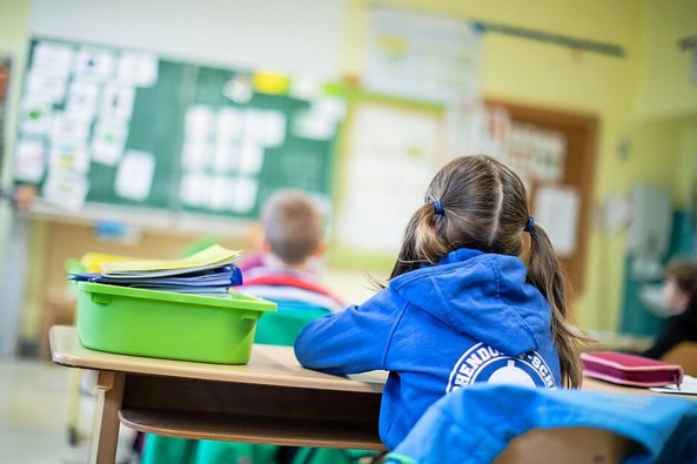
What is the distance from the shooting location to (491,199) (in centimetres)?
167

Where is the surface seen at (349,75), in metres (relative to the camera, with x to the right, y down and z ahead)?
(0.01, -1.05, 6.05)

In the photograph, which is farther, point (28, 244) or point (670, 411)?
point (28, 244)

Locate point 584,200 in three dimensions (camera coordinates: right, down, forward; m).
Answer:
(1.73, -0.23, 6.60)

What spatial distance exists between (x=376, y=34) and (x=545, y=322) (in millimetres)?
4744

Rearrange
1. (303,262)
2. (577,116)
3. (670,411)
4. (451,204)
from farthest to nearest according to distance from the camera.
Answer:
1. (577,116)
2. (303,262)
3. (451,204)
4. (670,411)

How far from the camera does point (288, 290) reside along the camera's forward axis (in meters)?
2.43

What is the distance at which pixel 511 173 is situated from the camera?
1737 mm

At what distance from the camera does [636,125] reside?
22.1 ft

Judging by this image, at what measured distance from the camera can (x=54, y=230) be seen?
5.67 metres

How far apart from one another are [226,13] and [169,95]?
0.69m

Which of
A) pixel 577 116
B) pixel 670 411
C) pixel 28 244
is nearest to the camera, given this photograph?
pixel 670 411

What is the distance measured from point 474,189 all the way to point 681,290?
176 cm

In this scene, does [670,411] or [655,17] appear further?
[655,17]

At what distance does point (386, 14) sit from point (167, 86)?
158 cm

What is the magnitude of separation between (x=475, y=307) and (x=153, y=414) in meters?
0.70

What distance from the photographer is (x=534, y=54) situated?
255 inches

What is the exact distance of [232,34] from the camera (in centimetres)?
586

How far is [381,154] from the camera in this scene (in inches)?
243

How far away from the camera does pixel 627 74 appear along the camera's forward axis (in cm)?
674

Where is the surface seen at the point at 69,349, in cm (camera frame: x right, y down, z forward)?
(-49, 21, 158)

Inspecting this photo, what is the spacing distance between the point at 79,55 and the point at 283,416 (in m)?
4.11

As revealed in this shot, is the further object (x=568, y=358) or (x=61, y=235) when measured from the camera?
(x=61, y=235)
